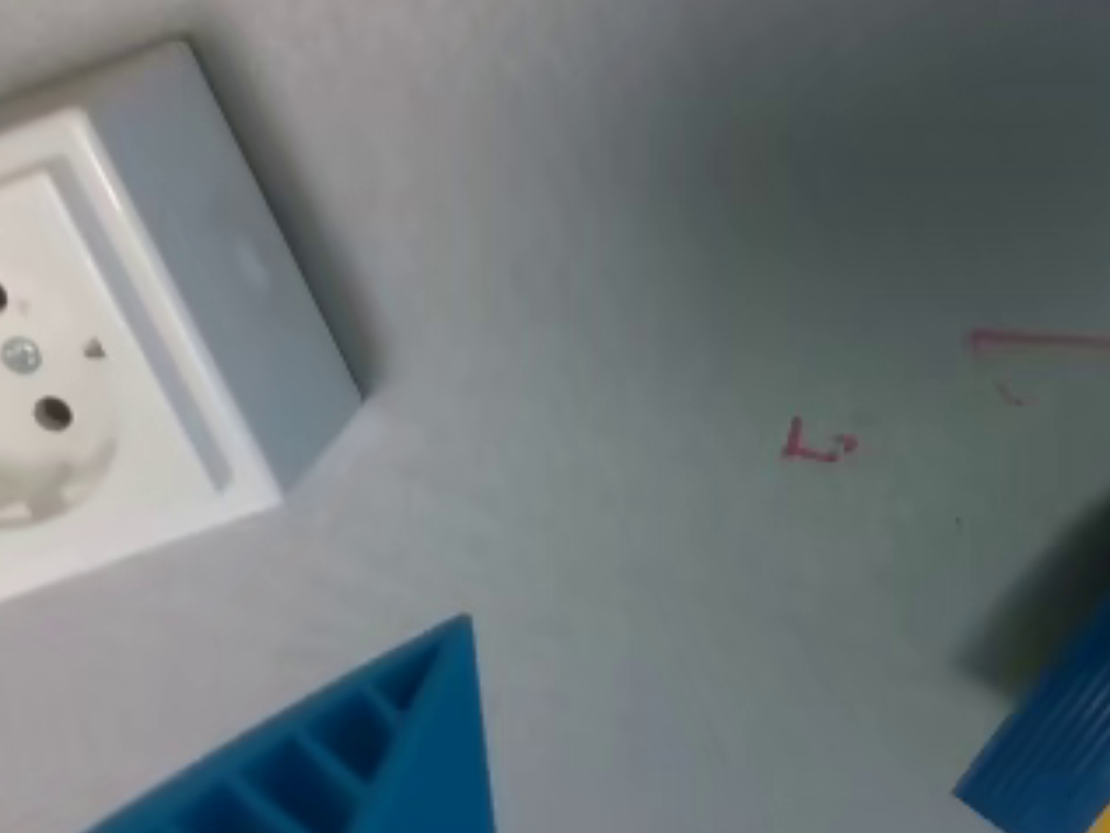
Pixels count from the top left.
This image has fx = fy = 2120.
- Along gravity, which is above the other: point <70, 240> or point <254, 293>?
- Of point <70, 240> and point <254, 293>, point <70, 240> is higher.
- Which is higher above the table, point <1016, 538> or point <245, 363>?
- The one that's higher is point <245, 363>.
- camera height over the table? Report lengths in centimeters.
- The camera is 32.3 centimetres above the table.
